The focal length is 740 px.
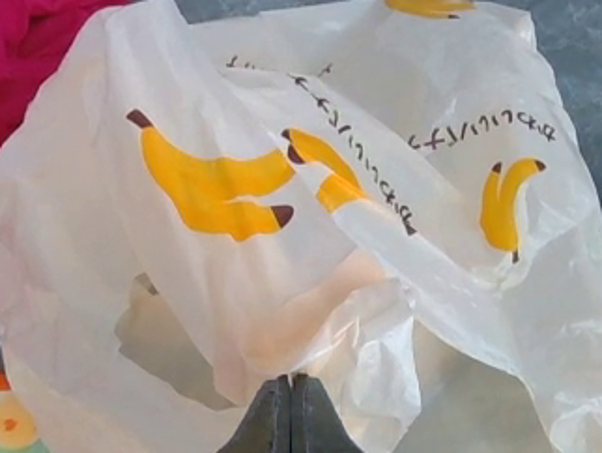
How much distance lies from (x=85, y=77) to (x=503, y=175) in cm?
20.1

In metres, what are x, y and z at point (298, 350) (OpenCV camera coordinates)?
(-0.001, 0.027, 0.159)

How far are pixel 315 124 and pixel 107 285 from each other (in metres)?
0.119

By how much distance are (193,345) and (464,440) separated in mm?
153

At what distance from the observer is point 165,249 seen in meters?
0.190

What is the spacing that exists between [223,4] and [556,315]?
28.9cm

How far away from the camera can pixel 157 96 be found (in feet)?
0.664

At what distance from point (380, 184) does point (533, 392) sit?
0.351ft

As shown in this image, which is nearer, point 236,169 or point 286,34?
point 236,169

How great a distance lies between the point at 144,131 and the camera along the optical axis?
19.8 centimetres

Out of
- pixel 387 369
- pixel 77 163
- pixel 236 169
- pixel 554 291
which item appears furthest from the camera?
pixel 554 291

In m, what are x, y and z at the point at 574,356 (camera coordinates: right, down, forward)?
(0.119, 0.057, 0.314)

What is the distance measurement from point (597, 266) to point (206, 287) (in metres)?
0.229

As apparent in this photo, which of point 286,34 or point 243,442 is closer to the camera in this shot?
point 243,442

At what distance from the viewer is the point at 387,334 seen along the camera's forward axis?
6.34 inches

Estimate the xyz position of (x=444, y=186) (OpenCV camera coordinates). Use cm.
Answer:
(6.6, -1.8, 34.2)

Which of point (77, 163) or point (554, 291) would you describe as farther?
point (554, 291)

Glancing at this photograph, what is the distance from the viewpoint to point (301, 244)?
0.179 m

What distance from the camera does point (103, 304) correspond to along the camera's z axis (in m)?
0.210

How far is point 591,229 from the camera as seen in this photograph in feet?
1.148

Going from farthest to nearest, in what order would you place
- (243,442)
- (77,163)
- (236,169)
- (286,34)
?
1. (286,34)
2. (77,163)
3. (236,169)
4. (243,442)

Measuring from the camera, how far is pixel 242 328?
172 millimetres

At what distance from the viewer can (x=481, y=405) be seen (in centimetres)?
29.8
